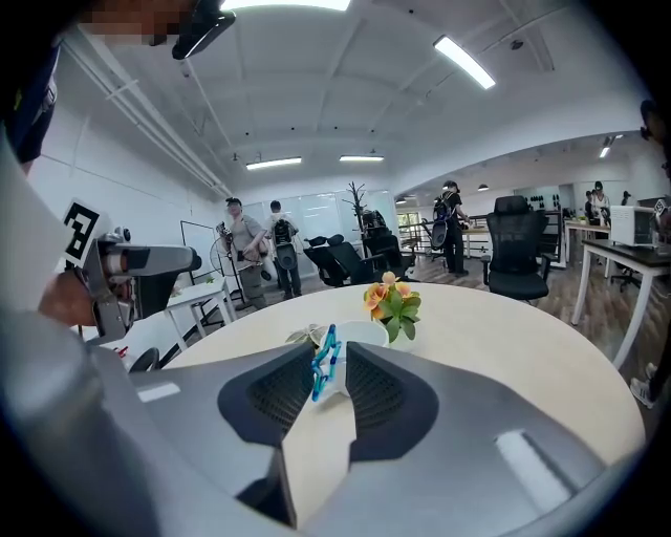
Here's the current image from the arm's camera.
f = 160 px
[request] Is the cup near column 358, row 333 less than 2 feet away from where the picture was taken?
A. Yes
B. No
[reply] A
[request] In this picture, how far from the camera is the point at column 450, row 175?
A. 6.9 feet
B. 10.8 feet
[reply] B
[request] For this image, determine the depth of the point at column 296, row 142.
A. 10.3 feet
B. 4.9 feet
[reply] A
